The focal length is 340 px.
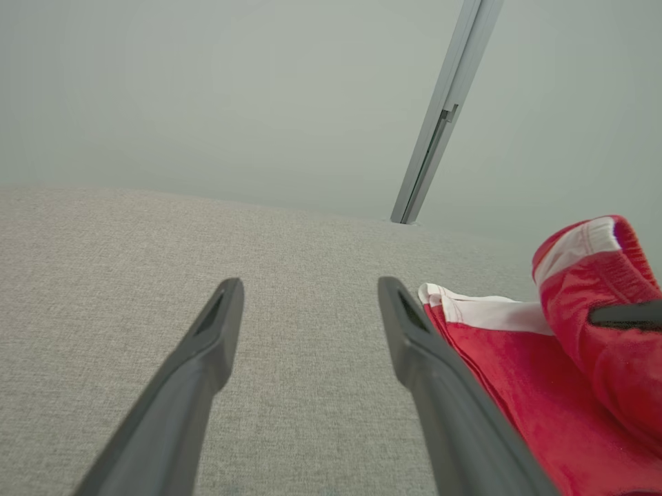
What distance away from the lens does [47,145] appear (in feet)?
2.074

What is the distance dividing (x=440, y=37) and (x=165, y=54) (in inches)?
19.00

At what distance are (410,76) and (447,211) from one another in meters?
0.315

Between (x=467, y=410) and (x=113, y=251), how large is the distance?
1.009ft

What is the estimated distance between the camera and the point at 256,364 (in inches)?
8.31

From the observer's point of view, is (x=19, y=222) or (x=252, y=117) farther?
(x=252, y=117)

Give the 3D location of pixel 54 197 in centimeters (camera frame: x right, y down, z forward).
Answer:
(-30.9, -5.7, 36.3)

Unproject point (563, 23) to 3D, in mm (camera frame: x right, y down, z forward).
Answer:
(419, -405, 614)

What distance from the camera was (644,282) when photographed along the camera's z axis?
19.0 cm

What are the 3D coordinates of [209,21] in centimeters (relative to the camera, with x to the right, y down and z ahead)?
(-20.2, -37.9, 56.2)

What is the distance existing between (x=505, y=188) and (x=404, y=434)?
0.728 metres

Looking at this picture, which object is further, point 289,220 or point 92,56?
point 92,56

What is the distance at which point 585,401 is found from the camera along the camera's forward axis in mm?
217

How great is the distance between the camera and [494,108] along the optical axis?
68.7 centimetres

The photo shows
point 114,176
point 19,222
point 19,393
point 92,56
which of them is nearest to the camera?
point 19,393

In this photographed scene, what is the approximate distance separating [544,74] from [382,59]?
318mm

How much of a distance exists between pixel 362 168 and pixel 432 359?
67.9 cm

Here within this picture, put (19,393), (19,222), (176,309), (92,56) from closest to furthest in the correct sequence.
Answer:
(19,393) → (176,309) → (19,222) → (92,56)

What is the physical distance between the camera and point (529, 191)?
787 mm

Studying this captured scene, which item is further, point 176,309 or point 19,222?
point 19,222

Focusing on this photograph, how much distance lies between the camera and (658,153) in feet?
2.455

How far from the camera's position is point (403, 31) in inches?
23.57

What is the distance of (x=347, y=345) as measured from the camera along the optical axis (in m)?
0.239
